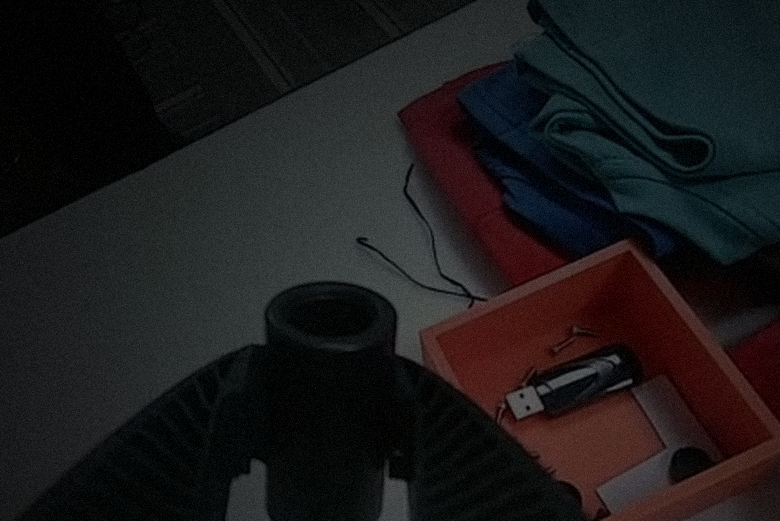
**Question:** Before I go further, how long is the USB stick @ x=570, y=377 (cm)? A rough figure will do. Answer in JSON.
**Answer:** {"answer_cm": 6}

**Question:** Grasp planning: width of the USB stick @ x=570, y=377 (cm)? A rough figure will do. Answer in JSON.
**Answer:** {"answer_cm": 2}

